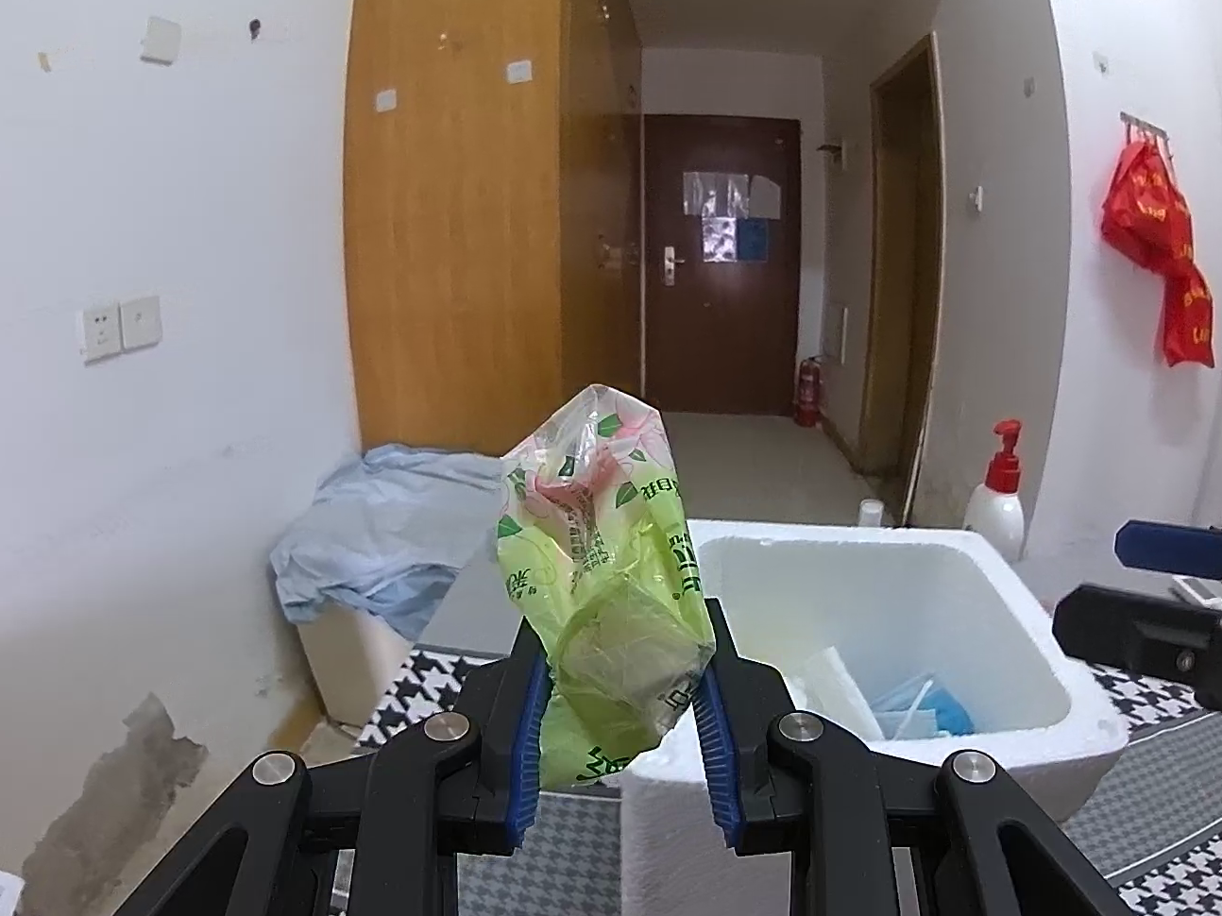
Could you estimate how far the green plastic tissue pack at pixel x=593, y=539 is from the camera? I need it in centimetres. About 11 cm
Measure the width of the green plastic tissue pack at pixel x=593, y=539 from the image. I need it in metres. About 0.04 m
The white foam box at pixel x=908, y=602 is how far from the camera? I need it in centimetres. About 28 cm
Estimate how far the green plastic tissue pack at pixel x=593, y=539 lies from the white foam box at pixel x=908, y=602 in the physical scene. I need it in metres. About 0.24 m
